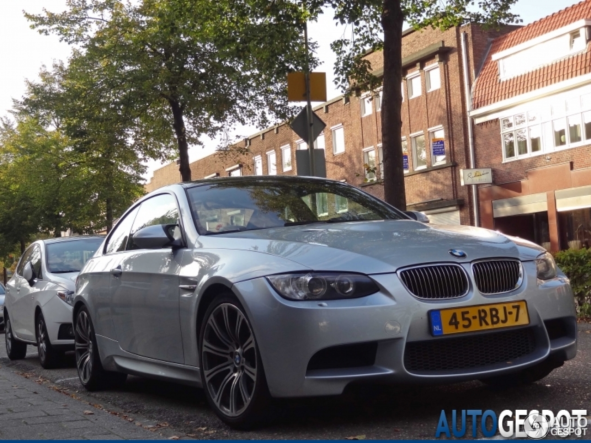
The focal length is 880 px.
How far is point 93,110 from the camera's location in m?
28.7

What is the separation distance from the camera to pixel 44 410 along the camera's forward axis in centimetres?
592

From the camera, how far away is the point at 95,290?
705cm

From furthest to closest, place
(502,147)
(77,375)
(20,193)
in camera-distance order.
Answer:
(20,193) > (502,147) > (77,375)

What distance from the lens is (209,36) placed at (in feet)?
62.2

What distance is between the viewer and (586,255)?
11820mm

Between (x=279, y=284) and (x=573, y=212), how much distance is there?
28.6 meters

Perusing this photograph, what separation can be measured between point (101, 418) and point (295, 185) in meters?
2.08

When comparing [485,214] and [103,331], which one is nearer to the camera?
[103,331]

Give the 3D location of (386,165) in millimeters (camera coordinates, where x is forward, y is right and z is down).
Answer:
(14977, 1536, -950)

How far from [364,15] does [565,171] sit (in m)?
15.1

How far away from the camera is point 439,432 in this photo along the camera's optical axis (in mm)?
4289

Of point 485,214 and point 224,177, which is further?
point 485,214

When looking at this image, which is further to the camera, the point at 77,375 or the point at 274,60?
the point at 274,60

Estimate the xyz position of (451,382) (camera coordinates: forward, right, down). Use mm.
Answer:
(4570, 805, 834)

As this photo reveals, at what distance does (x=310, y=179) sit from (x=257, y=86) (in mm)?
20989

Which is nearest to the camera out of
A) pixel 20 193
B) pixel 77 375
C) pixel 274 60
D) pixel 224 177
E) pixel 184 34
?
pixel 224 177

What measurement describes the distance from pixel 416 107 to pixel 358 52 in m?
20.4

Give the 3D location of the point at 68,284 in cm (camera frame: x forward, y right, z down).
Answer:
(996, -256, 71)

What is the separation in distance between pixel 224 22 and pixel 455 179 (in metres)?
19.2

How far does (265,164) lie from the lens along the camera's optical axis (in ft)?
177

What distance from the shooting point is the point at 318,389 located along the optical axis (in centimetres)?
446

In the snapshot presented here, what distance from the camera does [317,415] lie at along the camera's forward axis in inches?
200
